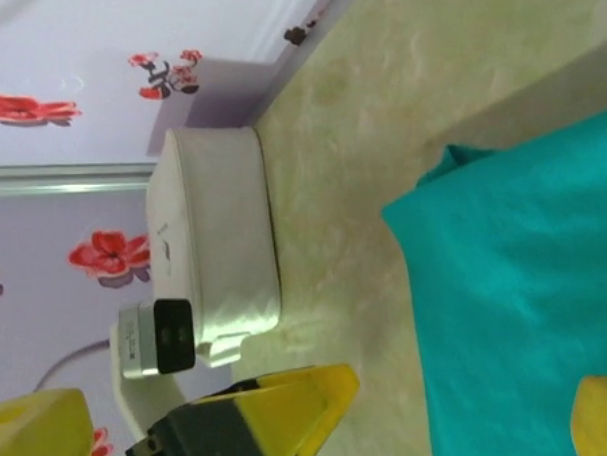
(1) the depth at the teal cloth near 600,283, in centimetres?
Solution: ~16.6 centimetres
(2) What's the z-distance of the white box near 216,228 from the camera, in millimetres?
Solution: ~516 millimetres
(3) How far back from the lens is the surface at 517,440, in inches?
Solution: ~7.9 inches
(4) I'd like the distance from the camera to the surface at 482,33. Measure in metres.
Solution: ~0.245 metres
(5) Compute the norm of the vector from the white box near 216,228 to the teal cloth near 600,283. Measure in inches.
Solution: ~15.5 inches
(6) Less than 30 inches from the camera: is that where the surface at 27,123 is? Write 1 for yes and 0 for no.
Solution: 1
